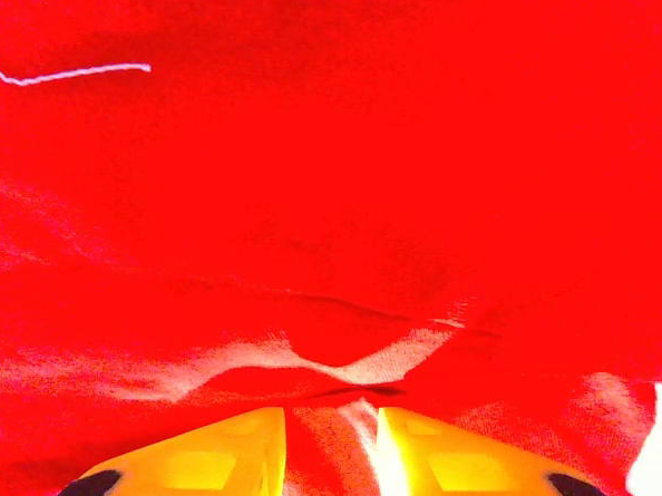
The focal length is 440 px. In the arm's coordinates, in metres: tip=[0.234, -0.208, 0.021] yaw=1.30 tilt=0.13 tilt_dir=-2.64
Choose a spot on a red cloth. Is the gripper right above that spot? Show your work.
Red cloth: at (343, 198)
Going straight down, the gripper lands at: (332, 388)
Gap right in the image ≈ 0.002 m
Gap up in the image ≈ 0.043 m
Image right, in the arm's axes = (cos(yaw), sin(yaw)) = (cos(1.30), sin(1.30)) = (0.267, 0.964)
Image up, in the arm's axes = (-sin(yaw), cos(yaw)) = (-0.964, 0.267)
Move = gap right * image right + gap up * image up = 0.002 * (0.267, 0.964) + 0.043 * (-0.964, 0.267) = (-0.041, 0.013) m
Target = tip + move = (0.234, -0.208) + (-0.041, 0.013) = (0.193, -0.195) m
Distance to move = sqrt((-0.041)^2 + 0.013^2) = 0.043 m
Lined up (within 0.02 m)? 0.043 >= 0.02, so no
